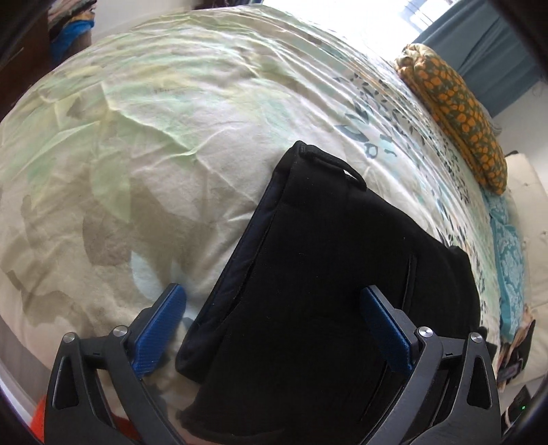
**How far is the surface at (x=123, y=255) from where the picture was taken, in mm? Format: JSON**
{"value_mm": 92}

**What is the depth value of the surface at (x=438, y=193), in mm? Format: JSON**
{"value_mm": 298}

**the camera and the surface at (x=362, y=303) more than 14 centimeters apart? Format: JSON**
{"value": false}

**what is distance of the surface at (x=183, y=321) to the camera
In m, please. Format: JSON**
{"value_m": 0.095}

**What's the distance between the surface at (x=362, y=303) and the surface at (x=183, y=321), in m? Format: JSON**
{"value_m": 0.094}

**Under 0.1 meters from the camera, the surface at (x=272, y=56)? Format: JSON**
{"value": false}

